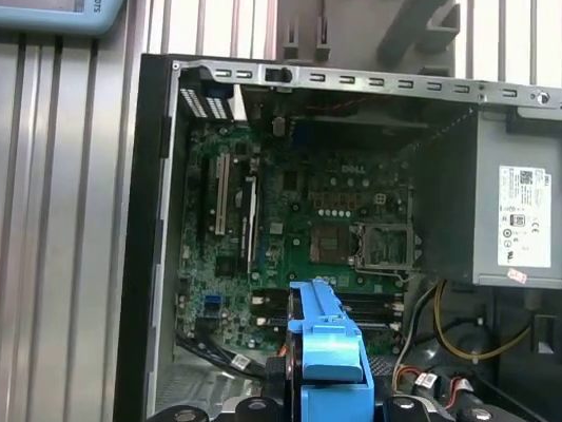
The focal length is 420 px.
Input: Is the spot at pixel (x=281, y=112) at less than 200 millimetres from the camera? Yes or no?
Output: No
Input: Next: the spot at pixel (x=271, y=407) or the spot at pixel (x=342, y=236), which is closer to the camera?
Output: spot at pixel (x=271, y=407)
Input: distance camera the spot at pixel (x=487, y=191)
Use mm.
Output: 318
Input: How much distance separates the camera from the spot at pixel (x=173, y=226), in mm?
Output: 421
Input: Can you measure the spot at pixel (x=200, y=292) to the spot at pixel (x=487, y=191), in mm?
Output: 295
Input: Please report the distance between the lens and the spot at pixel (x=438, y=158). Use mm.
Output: 401
